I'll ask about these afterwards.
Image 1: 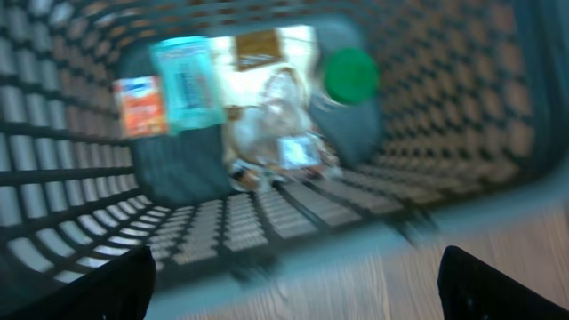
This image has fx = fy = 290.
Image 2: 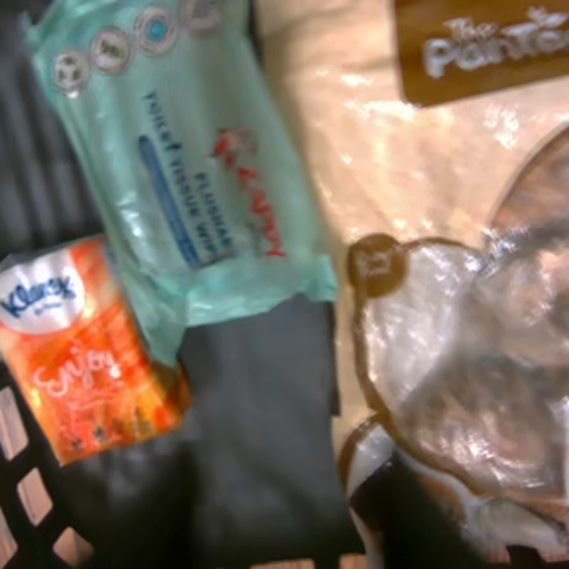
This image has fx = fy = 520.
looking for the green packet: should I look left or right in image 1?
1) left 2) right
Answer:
1
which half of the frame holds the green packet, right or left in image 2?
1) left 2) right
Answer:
1
